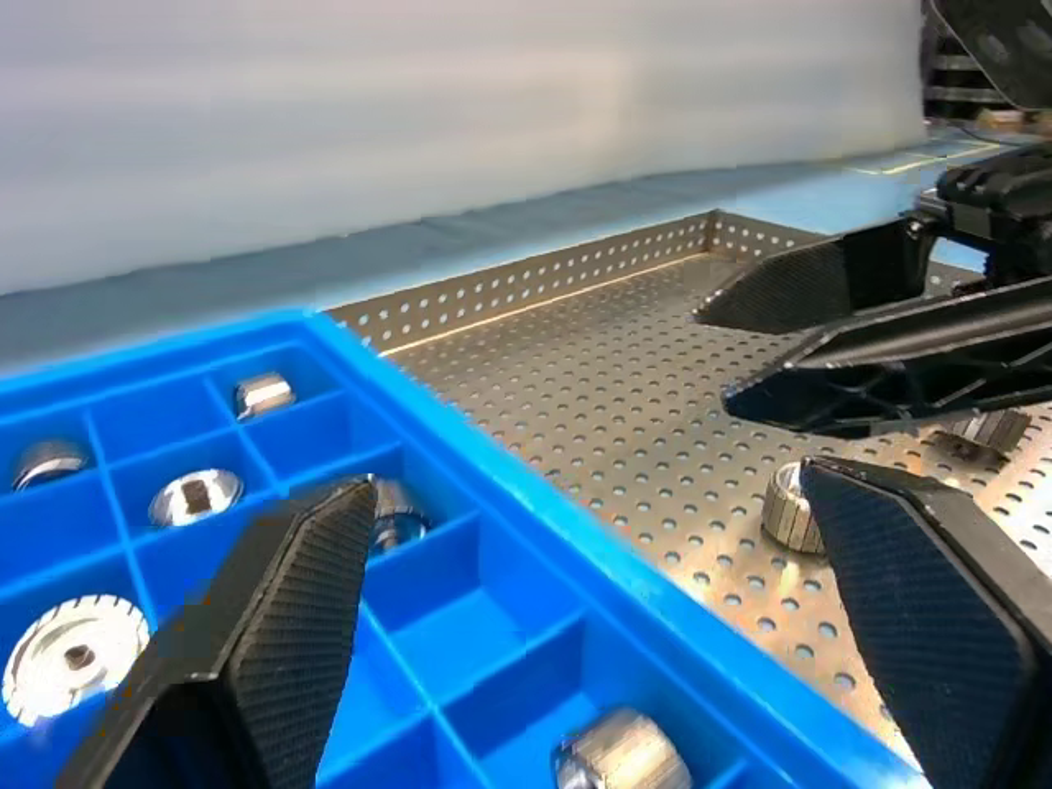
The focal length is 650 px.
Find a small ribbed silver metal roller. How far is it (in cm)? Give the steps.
Location: (786, 518)
Opposite edges: (774, 472), (797, 551)
Apparent size = √((797 - 774)² + (551 - 472)²) = 82 px
Actual size ≈ 3.5 cm
Depth = focal length × actual size / apparent size = 650 × 3.5 / 82 = 27.7 cm
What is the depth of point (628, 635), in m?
0.175
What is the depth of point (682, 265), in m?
0.611
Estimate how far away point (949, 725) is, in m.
0.070
